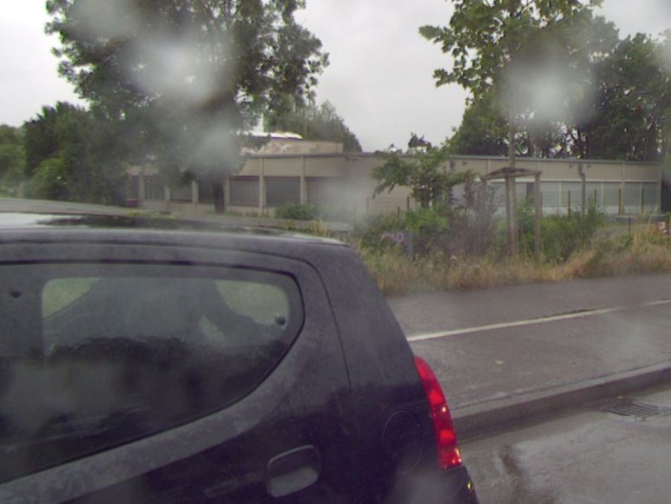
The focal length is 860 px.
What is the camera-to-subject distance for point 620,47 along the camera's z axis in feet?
242

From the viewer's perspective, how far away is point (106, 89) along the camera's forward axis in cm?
3378

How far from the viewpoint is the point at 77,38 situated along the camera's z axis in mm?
34502

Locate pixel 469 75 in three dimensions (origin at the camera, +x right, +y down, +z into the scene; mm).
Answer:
(2070, -2617, 13037)

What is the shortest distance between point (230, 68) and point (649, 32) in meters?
45.0

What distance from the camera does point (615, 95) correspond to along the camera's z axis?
70925 mm

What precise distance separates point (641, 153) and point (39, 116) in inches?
1919

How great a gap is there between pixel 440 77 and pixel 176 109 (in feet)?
72.6

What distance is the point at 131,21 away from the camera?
1278 inches

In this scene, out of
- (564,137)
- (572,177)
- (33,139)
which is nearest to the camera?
(572,177)

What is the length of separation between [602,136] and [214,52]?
45.4 m

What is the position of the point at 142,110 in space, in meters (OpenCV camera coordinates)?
(-7.26, -5.16, 33.10)

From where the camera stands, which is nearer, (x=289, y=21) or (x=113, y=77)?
(x=113, y=77)

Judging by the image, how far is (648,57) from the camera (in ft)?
220

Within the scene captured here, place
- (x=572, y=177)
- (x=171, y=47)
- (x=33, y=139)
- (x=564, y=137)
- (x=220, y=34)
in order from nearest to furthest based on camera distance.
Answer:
(x=171, y=47), (x=220, y=34), (x=572, y=177), (x=33, y=139), (x=564, y=137)

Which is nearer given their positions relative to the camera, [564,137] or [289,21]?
[289,21]

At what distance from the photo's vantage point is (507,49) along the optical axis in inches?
489

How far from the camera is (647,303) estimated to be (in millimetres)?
9907

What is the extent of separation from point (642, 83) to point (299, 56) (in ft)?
146

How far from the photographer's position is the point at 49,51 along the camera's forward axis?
122 ft

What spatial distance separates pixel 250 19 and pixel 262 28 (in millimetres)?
2146

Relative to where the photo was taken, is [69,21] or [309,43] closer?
[69,21]

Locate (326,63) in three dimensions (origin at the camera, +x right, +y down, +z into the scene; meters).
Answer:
(-0.36, -8.06, 38.02)
